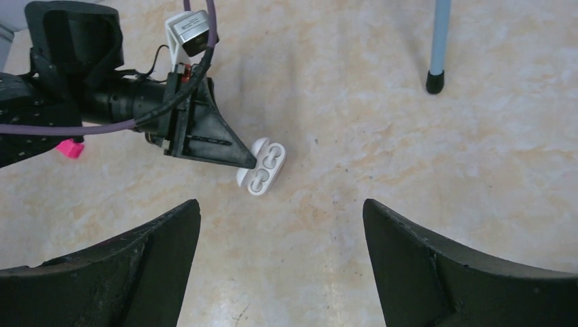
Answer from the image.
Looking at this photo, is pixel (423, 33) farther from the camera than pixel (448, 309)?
yes
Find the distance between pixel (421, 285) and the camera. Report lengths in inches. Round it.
About 3 inches from the camera.
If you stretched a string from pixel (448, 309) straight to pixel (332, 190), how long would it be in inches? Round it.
Close to 11 inches.
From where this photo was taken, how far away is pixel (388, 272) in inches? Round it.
Approximately 4 inches.
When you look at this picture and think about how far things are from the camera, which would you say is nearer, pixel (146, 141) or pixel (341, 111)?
It's pixel (341, 111).
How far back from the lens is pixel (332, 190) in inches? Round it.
Estimated at 14 inches.
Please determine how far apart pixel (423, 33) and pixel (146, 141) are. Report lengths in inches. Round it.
I'd say 17 inches.
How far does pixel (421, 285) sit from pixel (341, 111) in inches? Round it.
Close to 12 inches.
